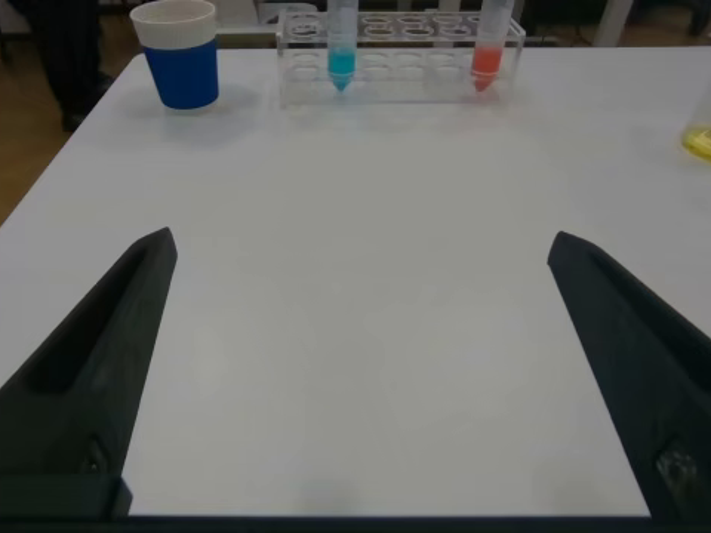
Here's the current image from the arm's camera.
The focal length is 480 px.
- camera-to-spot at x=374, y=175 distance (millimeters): 402
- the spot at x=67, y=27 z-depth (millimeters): 1640
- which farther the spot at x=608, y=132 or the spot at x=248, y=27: spot at x=248, y=27
